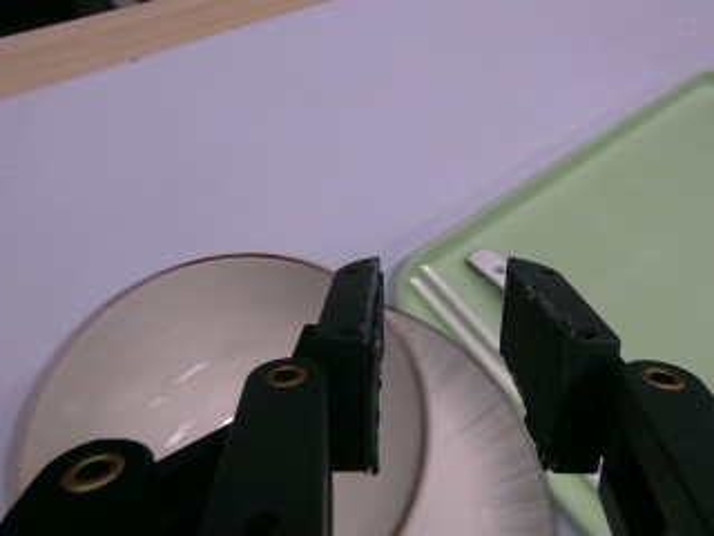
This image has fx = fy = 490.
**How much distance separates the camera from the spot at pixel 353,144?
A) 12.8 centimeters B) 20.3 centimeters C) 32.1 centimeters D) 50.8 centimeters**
C

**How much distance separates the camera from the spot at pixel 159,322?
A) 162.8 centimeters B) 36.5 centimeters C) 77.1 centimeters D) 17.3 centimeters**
D

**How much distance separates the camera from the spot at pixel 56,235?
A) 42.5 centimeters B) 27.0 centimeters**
B

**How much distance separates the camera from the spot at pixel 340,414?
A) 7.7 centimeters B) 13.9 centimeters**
A

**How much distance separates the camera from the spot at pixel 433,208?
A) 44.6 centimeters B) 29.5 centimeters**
B

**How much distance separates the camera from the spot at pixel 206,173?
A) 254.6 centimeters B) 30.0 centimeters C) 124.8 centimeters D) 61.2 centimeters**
B

